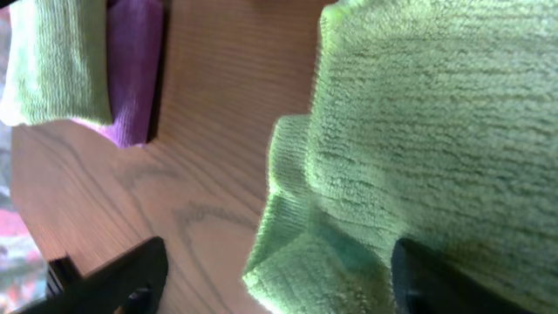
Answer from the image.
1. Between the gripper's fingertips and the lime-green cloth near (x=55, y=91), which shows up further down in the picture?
In the picture, the gripper's fingertips appear further down.
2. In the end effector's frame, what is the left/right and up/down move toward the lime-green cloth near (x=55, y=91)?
To line the gripper up with the lime-green cloth near (x=55, y=91) in its own frame, it should move 14.6 centimetres left and 3.3 centimetres up.
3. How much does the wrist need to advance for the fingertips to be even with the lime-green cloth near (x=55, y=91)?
Along where the gripper points, the separation between its tips and the lime-green cloth near (x=55, y=91) is 11.2 centimetres.
